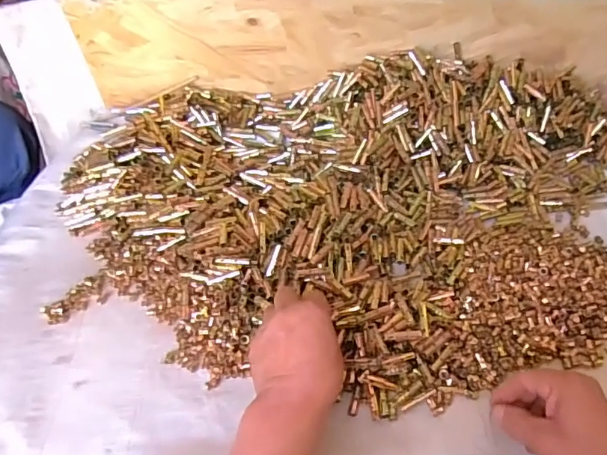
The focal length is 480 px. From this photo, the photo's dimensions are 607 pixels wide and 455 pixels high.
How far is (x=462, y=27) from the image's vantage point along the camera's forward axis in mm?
690

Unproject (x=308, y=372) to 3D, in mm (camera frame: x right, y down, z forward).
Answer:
(5, 121, 400)

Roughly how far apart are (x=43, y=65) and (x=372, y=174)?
54.8 centimetres

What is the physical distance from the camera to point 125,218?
2.162ft

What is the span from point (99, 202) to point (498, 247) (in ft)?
1.761

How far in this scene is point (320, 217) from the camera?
0.604 meters

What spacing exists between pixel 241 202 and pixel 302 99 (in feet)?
0.735

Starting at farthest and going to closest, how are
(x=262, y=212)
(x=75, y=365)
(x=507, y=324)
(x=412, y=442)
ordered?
1. (x=262, y=212)
2. (x=75, y=365)
3. (x=507, y=324)
4. (x=412, y=442)

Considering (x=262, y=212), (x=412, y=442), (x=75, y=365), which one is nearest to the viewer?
(x=412, y=442)

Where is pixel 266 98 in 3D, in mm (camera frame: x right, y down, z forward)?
(-57, -209, 785)

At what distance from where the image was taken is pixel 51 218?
701 mm

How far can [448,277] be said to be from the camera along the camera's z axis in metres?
0.564

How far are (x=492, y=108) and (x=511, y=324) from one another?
35.1 centimetres

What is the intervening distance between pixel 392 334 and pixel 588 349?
8.62 inches

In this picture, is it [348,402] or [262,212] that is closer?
[348,402]

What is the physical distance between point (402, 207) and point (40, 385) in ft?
1.511

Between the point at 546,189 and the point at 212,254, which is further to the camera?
the point at 546,189

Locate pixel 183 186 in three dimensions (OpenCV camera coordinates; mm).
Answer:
(-158, -55, 667)

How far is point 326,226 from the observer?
0.593 m

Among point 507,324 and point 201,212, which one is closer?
point 507,324

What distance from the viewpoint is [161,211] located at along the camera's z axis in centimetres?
64.6

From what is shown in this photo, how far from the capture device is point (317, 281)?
54.8cm

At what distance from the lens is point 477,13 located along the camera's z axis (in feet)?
2.204
